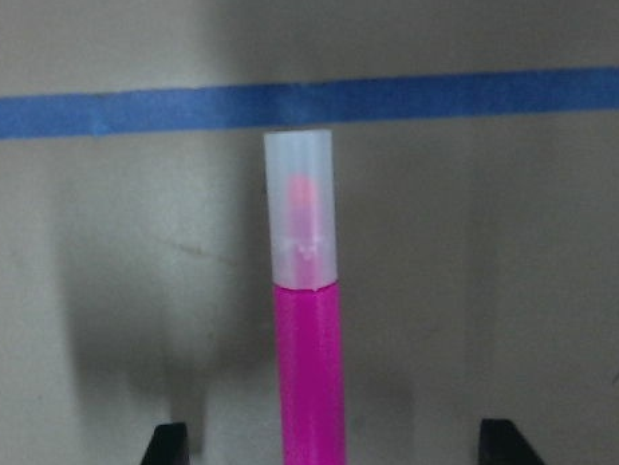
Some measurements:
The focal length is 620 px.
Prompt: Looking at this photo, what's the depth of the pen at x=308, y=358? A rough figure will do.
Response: 15 cm

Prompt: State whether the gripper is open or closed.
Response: Open, with its fingers apart

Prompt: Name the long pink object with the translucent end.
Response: A capped marker or highlighter

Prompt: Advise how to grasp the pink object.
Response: Grip across its narrow, solid pink body

